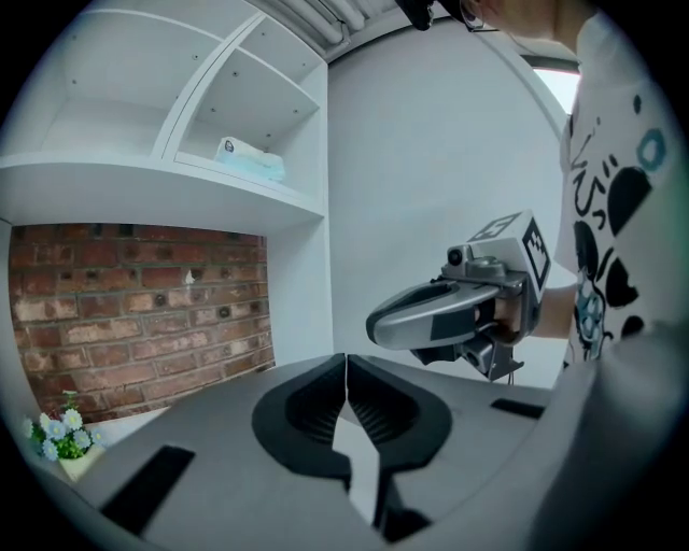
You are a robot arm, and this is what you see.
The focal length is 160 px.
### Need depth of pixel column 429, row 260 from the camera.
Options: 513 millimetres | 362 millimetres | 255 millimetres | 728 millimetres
513 millimetres

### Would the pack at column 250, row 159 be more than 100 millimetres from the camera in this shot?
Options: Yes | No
Yes

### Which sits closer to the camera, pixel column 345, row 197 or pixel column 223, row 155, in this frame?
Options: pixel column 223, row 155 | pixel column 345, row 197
pixel column 223, row 155

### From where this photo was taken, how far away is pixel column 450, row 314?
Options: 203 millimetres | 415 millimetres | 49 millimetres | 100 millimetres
100 millimetres

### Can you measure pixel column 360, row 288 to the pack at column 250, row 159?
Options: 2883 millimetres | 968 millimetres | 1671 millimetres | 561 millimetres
561 millimetres

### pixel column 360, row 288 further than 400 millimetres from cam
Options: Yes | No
Yes

